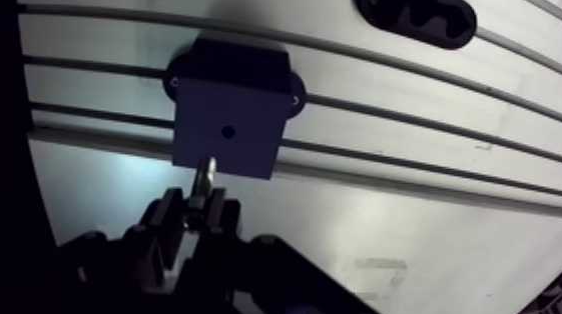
[request] How far away does the spot at (481, 212) sit from the point where this was shot?
A. 2in B. 3in C. 16in D. 7in
[reply] C. 16in
[request] The spot at (216, 209) is it farther from camera than the spot at (290, 202)?
A. No B. Yes
[reply] A. No
[request] If you measured straight from the spot at (392, 100) to the spot at (481, 212) with a ruler, what would you get?
A. 15in B. 8in C. 4in
[reply] B. 8in
[request] Pick the nearer of the spot at (180, 115) and the spot at (331, 142).
A. the spot at (180, 115) B. the spot at (331, 142)
[reply] A. the spot at (180, 115)
[request] Roughly how far is the spot at (331, 142) from the spot at (56, 40) in the actual scene?
A. 10in B. 18in
[reply] A. 10in
